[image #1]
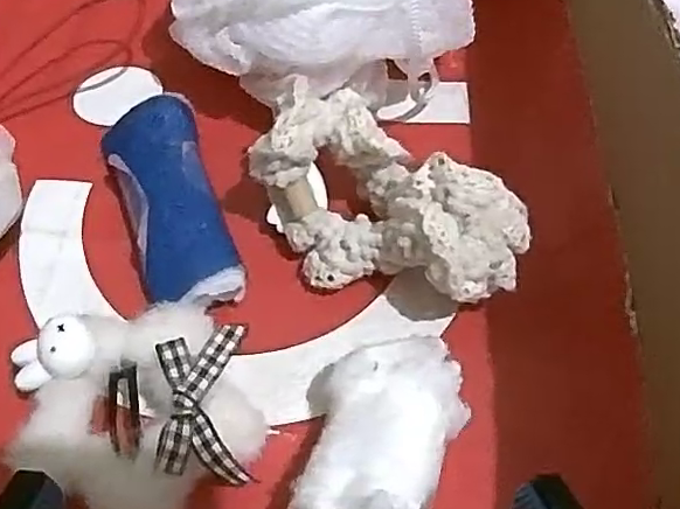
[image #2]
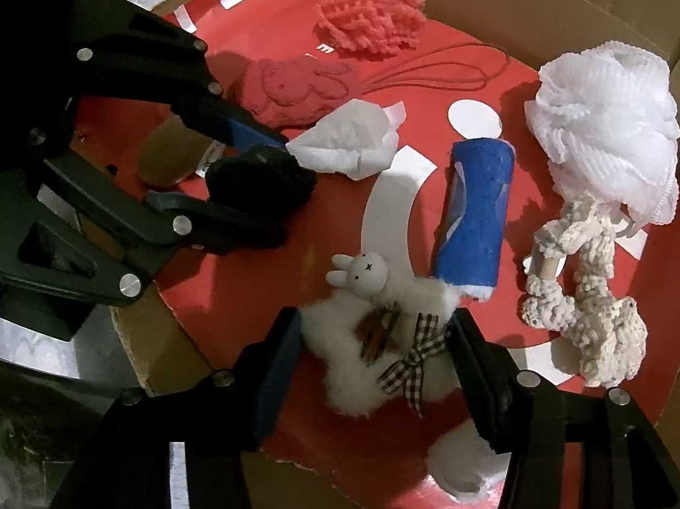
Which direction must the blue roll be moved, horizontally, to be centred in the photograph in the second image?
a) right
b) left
b
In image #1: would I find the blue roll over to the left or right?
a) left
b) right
a
